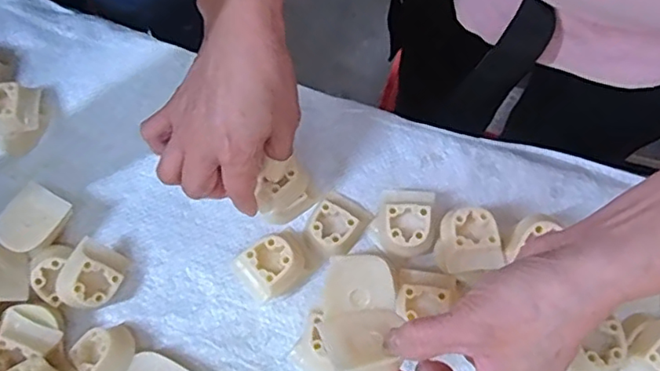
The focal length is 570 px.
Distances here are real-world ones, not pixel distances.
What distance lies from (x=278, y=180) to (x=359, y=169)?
2.67 inches

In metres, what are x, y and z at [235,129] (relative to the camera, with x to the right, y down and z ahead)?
(-0.055, -0.033, 0.340)

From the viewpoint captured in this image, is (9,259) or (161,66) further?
(161,66)

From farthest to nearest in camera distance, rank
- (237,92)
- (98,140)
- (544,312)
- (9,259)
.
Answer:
(98,140), (9,259), (237,92), (544,312)

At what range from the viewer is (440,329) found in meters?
0.262

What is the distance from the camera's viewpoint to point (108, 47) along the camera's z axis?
0.470 m

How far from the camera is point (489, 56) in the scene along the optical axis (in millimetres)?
409

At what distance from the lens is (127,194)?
435 millimetres

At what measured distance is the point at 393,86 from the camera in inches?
43.39

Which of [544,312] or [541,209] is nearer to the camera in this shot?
[544,312]

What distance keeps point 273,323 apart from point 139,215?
13.0 centimetres

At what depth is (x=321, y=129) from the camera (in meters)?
0.446

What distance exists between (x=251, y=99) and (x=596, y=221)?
7.72 inches

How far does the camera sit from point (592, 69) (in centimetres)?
40.8

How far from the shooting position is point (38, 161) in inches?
17.45

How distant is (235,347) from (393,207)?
0.148m

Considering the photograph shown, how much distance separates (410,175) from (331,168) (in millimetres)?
60

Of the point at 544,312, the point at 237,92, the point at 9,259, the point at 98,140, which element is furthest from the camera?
the point at 98,140

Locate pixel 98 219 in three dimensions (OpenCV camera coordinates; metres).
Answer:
(-0.172, 0.025, 0.429)

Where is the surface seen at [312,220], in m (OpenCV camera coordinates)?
(-0.012, 0.026, 0.416)

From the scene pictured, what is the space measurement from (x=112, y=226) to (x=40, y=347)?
0.096 metres

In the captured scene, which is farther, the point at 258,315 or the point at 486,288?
the point at 258,315

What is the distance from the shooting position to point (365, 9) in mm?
1287
